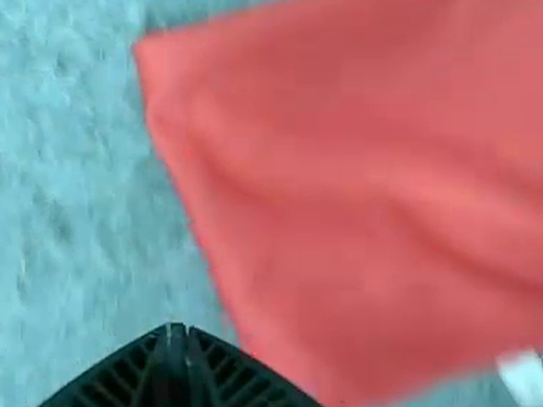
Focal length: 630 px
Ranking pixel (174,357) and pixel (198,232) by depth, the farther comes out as pixel (198,232).
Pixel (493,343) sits 254 mm from the camera.
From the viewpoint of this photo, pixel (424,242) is 244 mm away.
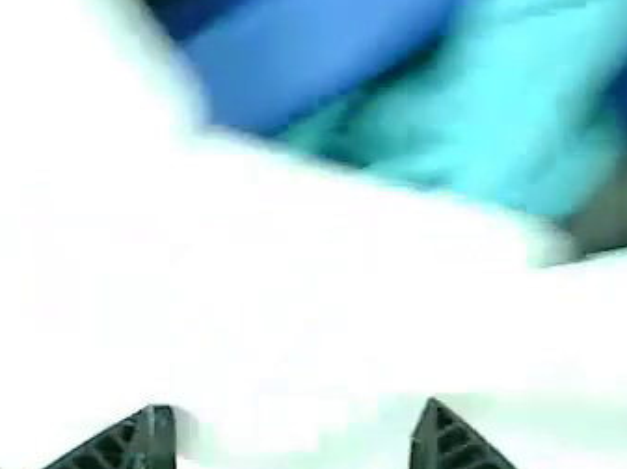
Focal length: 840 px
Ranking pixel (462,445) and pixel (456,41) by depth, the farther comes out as pixel (456,41).
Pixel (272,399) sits 155 mm from the camera.
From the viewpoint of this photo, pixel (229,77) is 145 mm away.
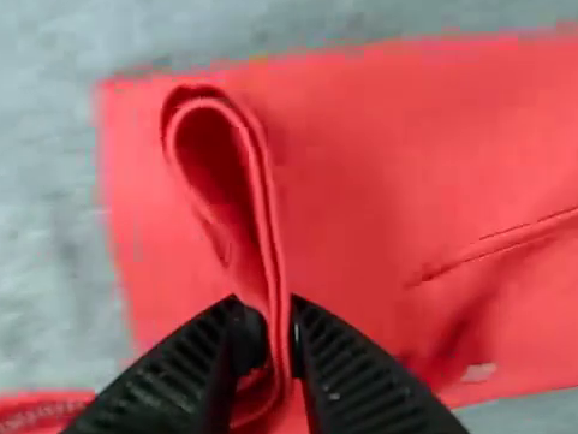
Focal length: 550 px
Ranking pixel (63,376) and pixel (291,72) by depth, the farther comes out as pixel (63,376).
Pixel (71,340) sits 198 mm from the camera.
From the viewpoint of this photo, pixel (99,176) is 188 mm away.
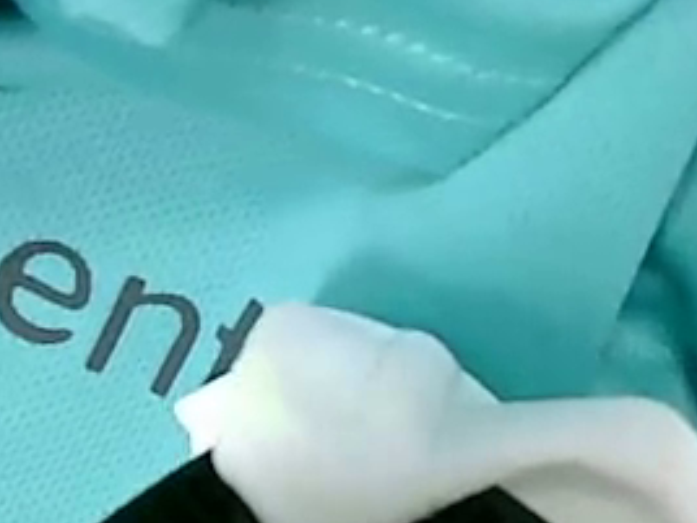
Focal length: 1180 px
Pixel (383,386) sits 122 mm from the camera.
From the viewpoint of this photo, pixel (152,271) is 141 mm away.
